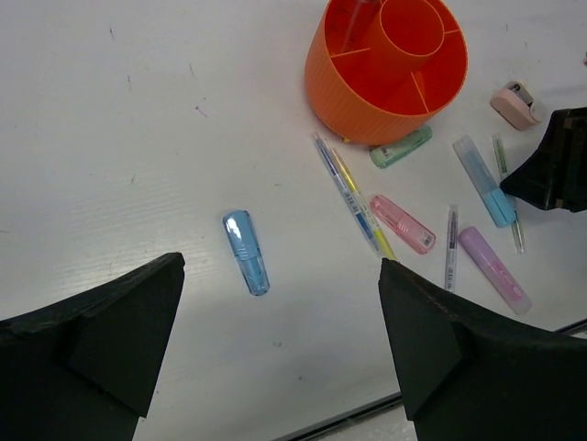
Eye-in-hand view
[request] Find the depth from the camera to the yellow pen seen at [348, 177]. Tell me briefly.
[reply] I'd estimate 0.394 metres.
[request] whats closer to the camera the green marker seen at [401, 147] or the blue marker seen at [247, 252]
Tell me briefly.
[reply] the blue marker
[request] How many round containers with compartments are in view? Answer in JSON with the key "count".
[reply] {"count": 1}
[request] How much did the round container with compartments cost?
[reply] Can't tell from the photo
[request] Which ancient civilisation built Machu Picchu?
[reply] The Inca
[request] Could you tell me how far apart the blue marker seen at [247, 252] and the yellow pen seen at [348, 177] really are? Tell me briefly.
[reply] Somewhere around 0.138 metres.
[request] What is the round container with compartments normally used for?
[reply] Holding and sorting stationery
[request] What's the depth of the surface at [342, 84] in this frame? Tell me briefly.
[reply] About 0.312 metres from the camera.
